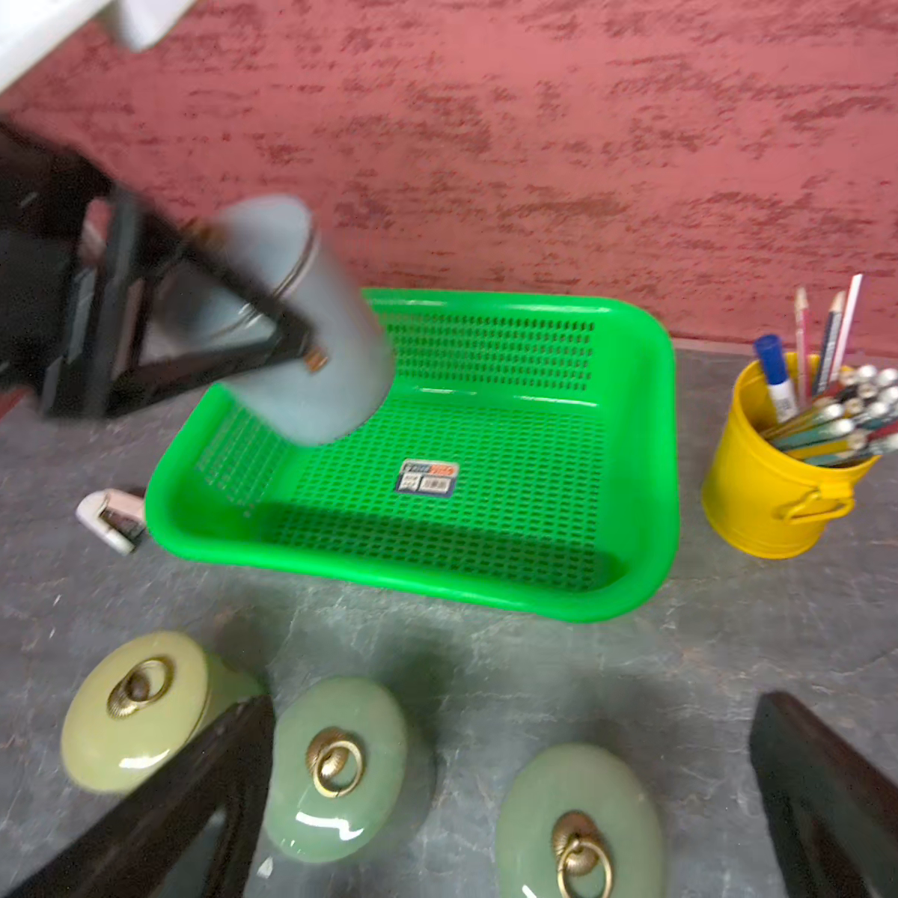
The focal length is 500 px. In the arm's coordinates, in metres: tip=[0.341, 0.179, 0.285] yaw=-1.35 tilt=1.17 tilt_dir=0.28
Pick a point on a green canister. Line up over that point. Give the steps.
Green canister: pixel (580, 834)
Where the gripper would land: (554, 830)
Offset right in the picture ≈ 0.011 m
Offset up in the picture ≈ -0.001 m
Picture right, in the arm's axes = (cos(yaw), sin(yaw)) = (cos(-1.35), sin(-1.35)) = (0.219, -0.976)
Picture up, in the arm's axes = (-sin(yaw), cos(yaw)) = (0.976, 0.219)
Move = offset right * picture right + offset up * picture up = 0.011 * (0.219, -0.976) + (-0.001) * (0.976, 0.219) = (0.001, -0.011) m
Goal = tip + move = (0.341, 0.179) + (0.001, -0.011) = (0.342, 0.168) m
Distance to move = sqrt(0.001^2 + (-0.011)^2) = 0.011 m
Already lined up (within 0.02 m)? 0.011 < 0.02, so yes
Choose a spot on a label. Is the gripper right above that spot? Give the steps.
Label: pixel (425, 478)
Where the gripper would land: (554, 830)
Offset right in the picture ≈ -0.110 m
Offset up in the picture ≈ 0.251 m
Picture right, in the arm's axes = (cos(yaw), sin(yaw)) = (cos(-1.35), sin(-1.35)) = (0.219, -0.976)
Picture up, in the arm's axes = (-sin(yaw), cos(yaw)) = (0.976, 0.219)
Move = offset right * picture right + offset up * picture up = -0.110 * (0.219, -0.976) + 0.251 * (0.976, 0.219) = (0.221, 0.162) m
Goal = tip + move = (0.341, 0.179) + (0.221, 0.162) = (0.562, 0.341) m
Distance to move = sqrt(0.221^2 + 0.162^2) = 0.274 m
Lined up (within 0.02 m)? 0.274 >= 0.02, so no
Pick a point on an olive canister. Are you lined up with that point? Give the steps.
Olive canister: pixel (160, 687)
Where the gripper would land: (554, 830)
Offset right in the picture ≈ -0.218 m
Offset up in the picture ≈ 0.059 m
Picture right, in the arm's axes = (cos(yaw), sin(yaw)) = (cos(-1.35), sin(-1.35)) = (0.219, -0.976)
Picture up, in the arm's axes = (-sin(yaw), cos(yaw)) = (0.976, 0.219)
Move = offset right * picture right + offset up * picture up = -0.218 * (0.219, -0.976) + 0.059 * (0.976, 0.219) = (0.010, 0.226) m
Goal = tip + move = (0.341, 0.179) + (0.010, 0.226) = (0.351, 0.405) m
Distance to move = sqrt(0.010^2 + 0.226^2) = 0.226 m
Lined up (within 0.02 m)? 0.226 >= 0.02, so no
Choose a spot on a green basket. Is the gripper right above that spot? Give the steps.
Green basket: pixel (530, 394)
Where the gripper would land: (554, 830)
Offset right in the picture ≈ -0.011 m
Offset up in the picture ≈ 0.335 m
Picture right, in the arm's axes = (cos(yaw), sin(yaw)) = (cos(-1.35), sin(-1.35)) = (0.219, -0.976)
Picture up, in the arm's axes = (-sin(yaw), cos(yaw)) = (0.976, 0.219)
Move = offset right * picture right + offset up * picture up = -0.011 * (0.219, -0.976) + 0.335 * (0.976, 0.219) = (0.325, 0.084) m
Goal = tip + move = (0.341, 0.179) + (0.325, 0.084) = (0.666, 0.263) m
Distance to move = sqrt(0.325^2 + 0.084^2) = 0.336 m
Lined up (within 0.02 m)? 0.336 >= 0.02, so no
